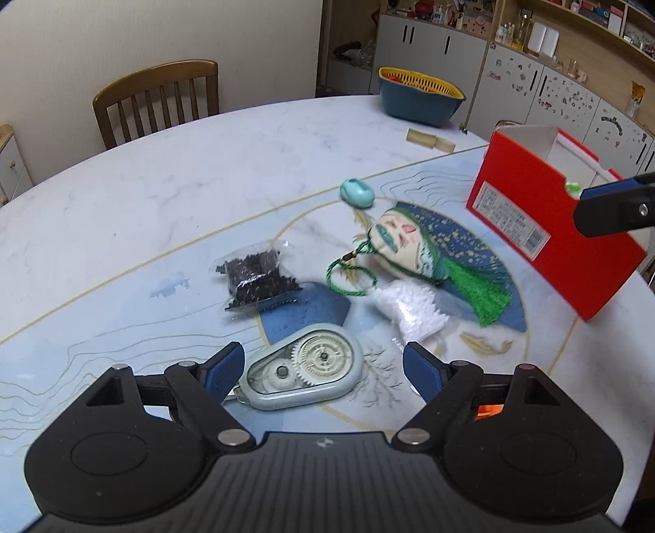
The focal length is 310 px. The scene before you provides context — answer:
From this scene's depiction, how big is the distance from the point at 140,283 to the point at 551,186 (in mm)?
396

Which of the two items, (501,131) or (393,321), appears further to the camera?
(501,131)

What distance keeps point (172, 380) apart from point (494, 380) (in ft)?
0.34

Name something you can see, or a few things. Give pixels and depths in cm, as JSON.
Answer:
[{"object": "patterned mat", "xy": [123, 328], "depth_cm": 20.3}, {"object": "table", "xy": [172, 172], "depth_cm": 34.5}, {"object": "grey correction-tape dispenser", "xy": [305, 377], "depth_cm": 18.2}, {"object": "red box", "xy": [549, 230], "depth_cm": 25.5}]

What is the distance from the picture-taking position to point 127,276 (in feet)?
0.77

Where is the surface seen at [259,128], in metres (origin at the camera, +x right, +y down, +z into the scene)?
(-0.102, -0.227, 0.438)

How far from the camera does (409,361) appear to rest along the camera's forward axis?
0.13 m

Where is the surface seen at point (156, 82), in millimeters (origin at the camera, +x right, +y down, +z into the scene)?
(-566, -642, 771)

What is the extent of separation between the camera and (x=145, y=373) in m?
0.18

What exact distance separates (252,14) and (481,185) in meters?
1.14

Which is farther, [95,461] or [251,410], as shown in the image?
[251,410]

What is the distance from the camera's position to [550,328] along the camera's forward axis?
236 mm

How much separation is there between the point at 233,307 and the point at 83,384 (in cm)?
13.8

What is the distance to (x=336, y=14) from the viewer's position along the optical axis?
2218 millimetres

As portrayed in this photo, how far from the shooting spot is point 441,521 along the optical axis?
0.03 metres

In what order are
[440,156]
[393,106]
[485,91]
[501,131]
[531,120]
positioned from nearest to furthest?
[501,131], [440,156], [393,106], [531,120], [485,91]

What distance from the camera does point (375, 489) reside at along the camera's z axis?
4.4cm

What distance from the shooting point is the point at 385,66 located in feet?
7.05
